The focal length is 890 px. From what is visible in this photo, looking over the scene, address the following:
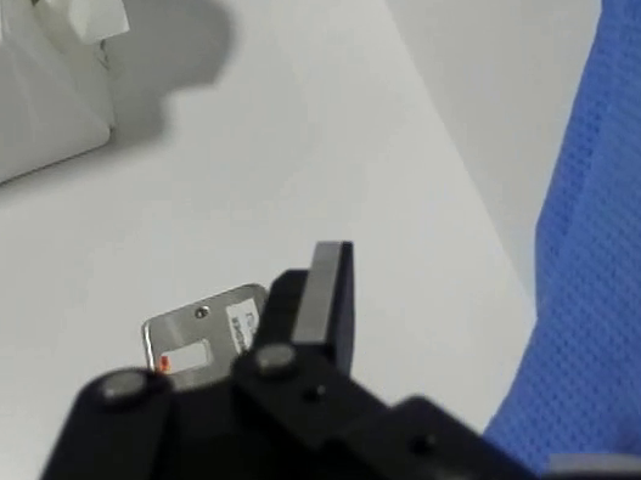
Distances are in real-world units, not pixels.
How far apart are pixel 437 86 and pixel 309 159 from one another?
0.112 metres

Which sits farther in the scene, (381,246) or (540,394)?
(381,246)

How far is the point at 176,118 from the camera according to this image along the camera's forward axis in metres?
0.718

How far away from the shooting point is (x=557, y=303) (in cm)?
24.5

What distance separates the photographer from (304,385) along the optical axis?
0.371 ft

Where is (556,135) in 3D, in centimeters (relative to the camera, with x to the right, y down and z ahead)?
(10.6, -4.7, 38.9)

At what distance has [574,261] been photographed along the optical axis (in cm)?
24.1

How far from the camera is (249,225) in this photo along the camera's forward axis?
643 mm

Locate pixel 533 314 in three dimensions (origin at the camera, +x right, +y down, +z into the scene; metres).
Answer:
(0.133, 0.046, 0.548)

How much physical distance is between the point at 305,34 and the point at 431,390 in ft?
1.105

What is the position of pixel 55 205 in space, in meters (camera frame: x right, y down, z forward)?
(-0.197, -0.027, 0.699)

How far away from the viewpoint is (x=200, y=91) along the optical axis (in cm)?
73.0

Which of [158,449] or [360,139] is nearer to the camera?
[158,449]

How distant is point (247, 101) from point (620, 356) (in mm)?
532

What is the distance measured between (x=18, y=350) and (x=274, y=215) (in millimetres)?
191

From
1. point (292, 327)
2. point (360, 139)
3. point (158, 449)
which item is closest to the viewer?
point (158, 449)

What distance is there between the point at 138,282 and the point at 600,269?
1.499 ft

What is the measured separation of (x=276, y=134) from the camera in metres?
0.684

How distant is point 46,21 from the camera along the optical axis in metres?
0.675

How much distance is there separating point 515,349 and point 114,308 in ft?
0.899

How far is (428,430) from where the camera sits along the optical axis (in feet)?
0.315

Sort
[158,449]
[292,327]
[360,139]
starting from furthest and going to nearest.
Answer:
1. [360,139]
2. [292,327]
3. [158,449]
